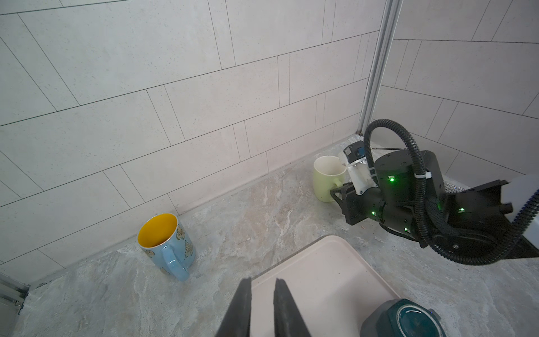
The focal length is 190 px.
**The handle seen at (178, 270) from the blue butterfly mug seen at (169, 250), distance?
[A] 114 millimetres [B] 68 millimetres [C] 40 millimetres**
[C]

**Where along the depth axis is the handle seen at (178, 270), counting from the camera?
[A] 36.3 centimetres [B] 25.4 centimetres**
[A]

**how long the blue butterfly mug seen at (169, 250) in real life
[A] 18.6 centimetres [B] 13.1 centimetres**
[B]

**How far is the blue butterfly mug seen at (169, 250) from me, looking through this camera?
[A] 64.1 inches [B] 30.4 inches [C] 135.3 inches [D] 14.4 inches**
[D]

